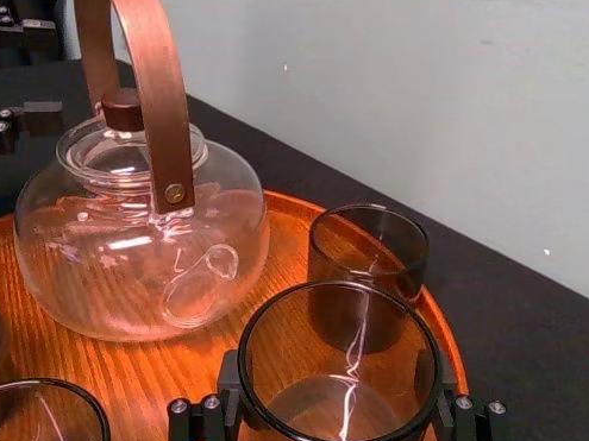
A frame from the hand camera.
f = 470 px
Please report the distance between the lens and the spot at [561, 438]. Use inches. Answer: About 8.7 in.
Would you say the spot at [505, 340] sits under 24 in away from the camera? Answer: Yes
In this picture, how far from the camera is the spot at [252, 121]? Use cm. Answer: Close to 55.1 cm.
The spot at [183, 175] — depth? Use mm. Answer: Looks like 217 mm.
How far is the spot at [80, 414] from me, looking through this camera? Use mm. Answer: Around 173 mm.
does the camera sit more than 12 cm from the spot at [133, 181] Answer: Yes
